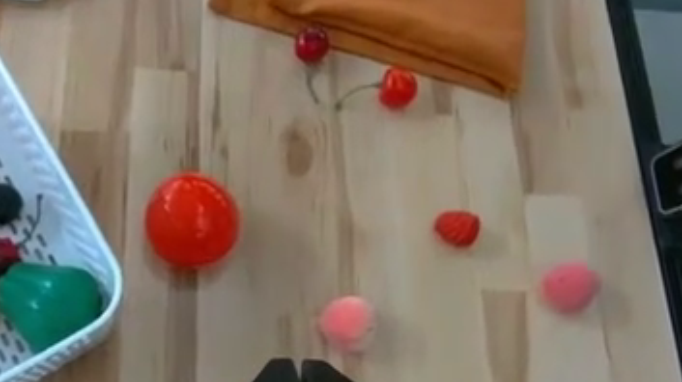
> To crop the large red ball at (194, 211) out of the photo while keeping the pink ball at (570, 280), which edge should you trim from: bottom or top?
Top
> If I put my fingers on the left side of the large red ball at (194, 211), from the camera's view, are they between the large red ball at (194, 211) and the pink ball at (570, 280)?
No
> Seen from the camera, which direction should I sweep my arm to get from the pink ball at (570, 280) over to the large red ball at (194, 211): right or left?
Left
